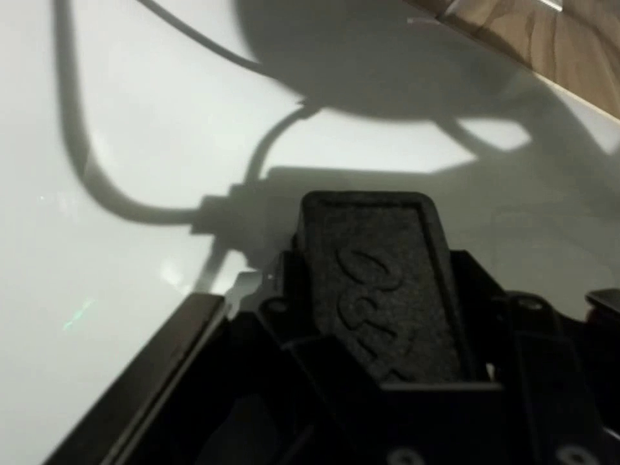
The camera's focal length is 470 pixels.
1. is the spot at pixel [205, 301] more distant from the lens than the spot at pixel [372, 287]
Nope
2. is the spot at pixel [569, 379] more distant from the lens than the dark block at [382, 317]
Nope
3. is the spot at pixel [409, 239] more distant from the lens than the spot at pixel [126, 440]
Yep
4. is the spot at pixel [439, 365] more distant from the lens than the spot at pixel [577, 422]
Yep
